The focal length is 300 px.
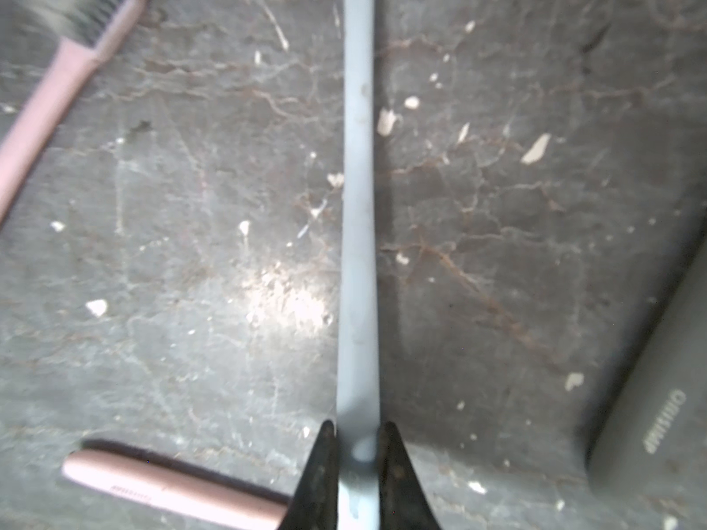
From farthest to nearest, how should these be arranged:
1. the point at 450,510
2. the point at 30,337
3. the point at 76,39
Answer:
the point at 30,337, the point at 76,39, the point at 450,510

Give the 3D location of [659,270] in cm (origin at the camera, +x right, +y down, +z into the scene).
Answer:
(7.6, 0.1, 7.1)

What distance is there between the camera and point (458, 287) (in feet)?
0.27

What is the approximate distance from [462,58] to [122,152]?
0.10 metres

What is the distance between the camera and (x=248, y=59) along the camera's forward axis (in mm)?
76

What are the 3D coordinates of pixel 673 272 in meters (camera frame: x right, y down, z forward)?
(0.080, 0.002, 0.071)

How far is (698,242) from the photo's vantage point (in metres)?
0.07

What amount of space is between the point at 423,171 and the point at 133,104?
81mm

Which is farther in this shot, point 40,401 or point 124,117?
point 40,401

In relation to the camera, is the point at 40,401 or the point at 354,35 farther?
the point at 40,401

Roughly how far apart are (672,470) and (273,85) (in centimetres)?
15.3

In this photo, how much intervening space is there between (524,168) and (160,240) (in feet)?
0.35

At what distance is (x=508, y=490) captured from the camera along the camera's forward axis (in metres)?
0.10

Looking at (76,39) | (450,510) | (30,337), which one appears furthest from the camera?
(30,337)

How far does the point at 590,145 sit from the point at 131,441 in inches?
7.13

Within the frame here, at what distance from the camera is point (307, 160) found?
8.0 centimetres

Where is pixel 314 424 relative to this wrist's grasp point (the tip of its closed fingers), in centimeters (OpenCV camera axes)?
(-1.7, 0.1, 0.9)

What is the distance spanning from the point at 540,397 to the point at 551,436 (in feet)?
0.05

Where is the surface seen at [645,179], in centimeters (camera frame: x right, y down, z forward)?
(6.8, -1.9, 6.7)

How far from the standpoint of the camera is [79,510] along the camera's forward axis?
144 millimetres

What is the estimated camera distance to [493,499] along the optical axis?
0.10 m

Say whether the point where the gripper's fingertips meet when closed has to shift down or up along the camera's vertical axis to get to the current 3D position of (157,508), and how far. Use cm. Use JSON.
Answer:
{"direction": "down", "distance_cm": 4.9}

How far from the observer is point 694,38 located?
59 mm

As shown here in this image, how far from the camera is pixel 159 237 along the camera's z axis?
0.310ft

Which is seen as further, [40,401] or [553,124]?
[40,401]

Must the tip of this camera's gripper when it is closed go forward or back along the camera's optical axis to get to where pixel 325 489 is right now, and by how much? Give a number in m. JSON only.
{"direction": "back", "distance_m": 0.028}

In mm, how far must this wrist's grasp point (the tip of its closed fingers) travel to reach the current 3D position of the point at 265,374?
38
